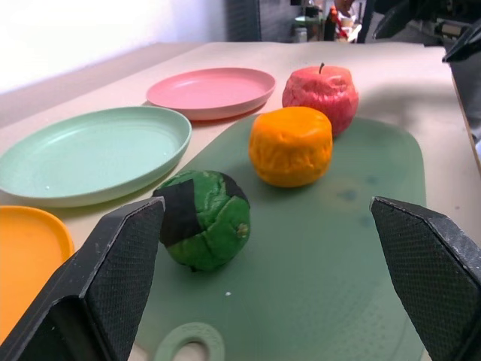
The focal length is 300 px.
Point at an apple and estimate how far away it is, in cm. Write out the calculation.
Position in the image: (321, 96)
Opposite edges: (291, 73), (356, 111)
Apparent span = √((356 - 291)² + (111 - 73)²) = 75 px
Physical span ≈ 7.5 cm
Depth = focal length × physical span / apparent span = 300 × 7.5 / 75 = 30.0 cm
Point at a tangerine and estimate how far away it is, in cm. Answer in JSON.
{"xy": [290, 145], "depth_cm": 21.4}
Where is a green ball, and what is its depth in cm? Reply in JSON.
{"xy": [204, 219], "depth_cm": 15.6}
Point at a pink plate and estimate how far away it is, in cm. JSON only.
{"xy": [210, 90], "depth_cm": 47.9}
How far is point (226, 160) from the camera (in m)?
0.299
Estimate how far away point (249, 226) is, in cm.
17.7
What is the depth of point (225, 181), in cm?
17.4
